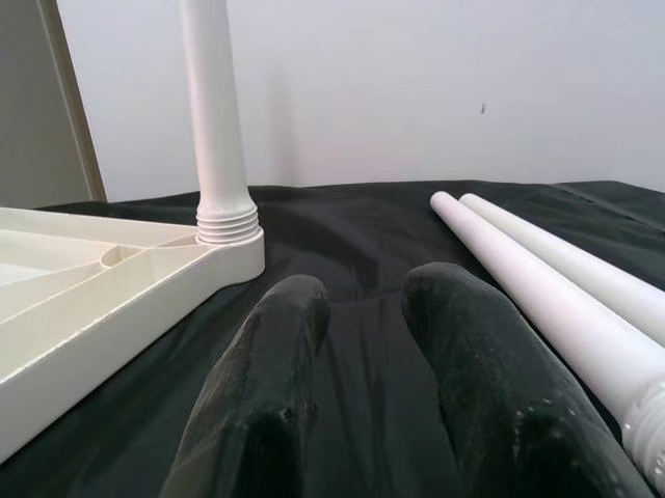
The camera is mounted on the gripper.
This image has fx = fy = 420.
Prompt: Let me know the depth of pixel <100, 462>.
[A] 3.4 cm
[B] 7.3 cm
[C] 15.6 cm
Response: C

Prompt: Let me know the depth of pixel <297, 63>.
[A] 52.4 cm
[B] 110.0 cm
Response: A

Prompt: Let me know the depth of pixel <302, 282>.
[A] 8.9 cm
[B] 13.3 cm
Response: A

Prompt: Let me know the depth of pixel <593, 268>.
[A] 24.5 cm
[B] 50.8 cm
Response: A

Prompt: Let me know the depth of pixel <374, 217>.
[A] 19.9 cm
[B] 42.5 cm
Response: B

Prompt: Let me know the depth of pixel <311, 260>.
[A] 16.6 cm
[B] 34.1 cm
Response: B

